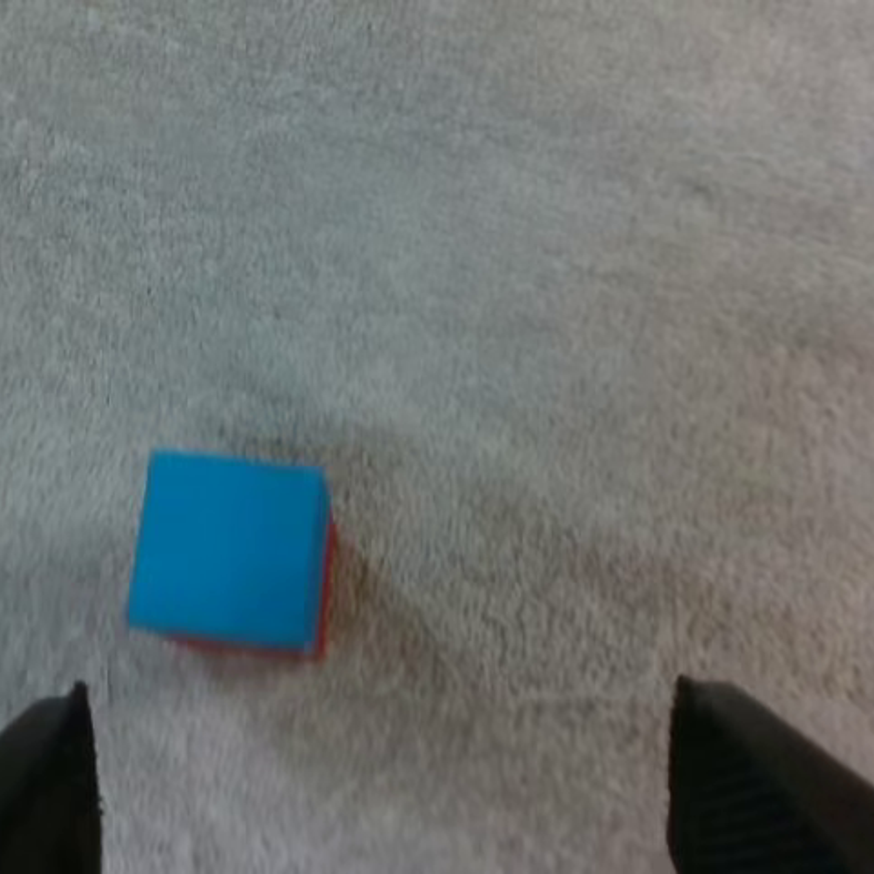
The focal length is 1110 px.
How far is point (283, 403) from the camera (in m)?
0.335
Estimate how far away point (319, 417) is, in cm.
33.4
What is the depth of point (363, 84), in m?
0.358
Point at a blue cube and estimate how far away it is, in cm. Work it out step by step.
Position in the image: (230, 550)
Edges: (223, 645), (246, 459)
Apparent size = √((246 - 223)² + (645 - 459)²) = 187 px
Physical size ≈ 4.2 cm
Distance from the camera = focal length · physical size / apparent size = 1110 · 4.2 / 187 = 24.9 cm
